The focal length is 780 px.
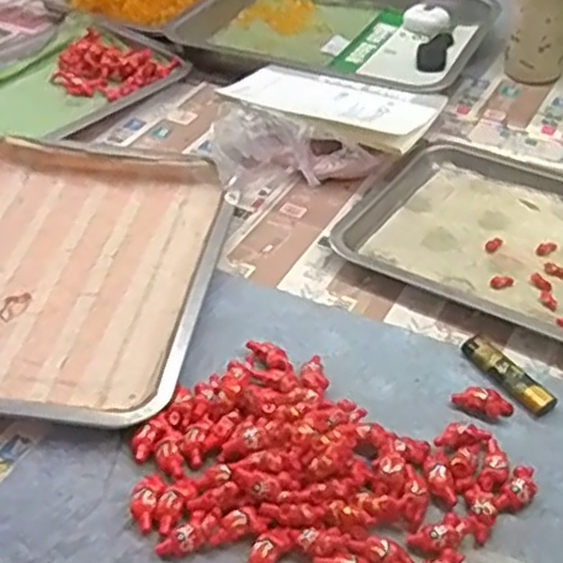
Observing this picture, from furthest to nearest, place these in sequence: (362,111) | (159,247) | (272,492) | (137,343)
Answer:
(362,111), (159,247), (137,343), (272,492)

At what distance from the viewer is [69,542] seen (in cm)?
48.0

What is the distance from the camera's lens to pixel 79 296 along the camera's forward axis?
0.638 metres

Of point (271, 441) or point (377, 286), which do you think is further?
point (377, 286)

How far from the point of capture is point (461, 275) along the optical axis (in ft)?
2.111

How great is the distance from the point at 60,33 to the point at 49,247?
1.317 feet

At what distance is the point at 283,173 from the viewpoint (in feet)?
2.383

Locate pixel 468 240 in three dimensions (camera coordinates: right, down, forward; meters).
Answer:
(0.166, -0.036, 0.678)

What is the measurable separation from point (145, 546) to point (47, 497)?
0.258 ft

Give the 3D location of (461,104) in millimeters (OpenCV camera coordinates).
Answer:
(198, -194, 846)

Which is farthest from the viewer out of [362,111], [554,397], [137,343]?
[362,111]

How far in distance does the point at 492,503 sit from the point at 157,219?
15.32 inches

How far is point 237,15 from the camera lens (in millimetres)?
1013

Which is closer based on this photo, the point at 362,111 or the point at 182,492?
the point at 182,492

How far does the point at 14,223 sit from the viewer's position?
2.318ft

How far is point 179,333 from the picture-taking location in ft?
1.930

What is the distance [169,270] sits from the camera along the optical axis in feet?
2.145

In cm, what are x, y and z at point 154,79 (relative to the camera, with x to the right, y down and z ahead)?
(-14.1, -22.6, 89.9)

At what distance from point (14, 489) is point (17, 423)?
54mm

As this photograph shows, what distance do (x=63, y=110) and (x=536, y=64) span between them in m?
0.525

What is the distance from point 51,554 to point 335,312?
0.895 feet

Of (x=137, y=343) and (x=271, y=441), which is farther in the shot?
(x=137, y=343)

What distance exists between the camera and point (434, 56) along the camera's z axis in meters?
0.901
